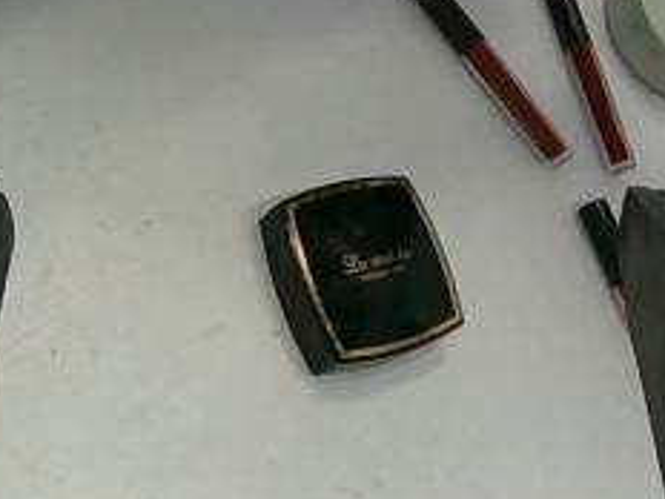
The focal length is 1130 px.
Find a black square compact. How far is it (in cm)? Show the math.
Pixel: (359, 273)
Endpoints: (331, 187), (387, 356)
Size in pixels = √((387 - 331)² + (356 - 187)²) = 178 px
True size ≈ 6.4 cm
Depth = focal length · true size / size in pixels = 1130 · 6.4 / 178 = 40.6 cm
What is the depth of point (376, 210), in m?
0.425
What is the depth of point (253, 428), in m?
0.380
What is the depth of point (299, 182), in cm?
43.6
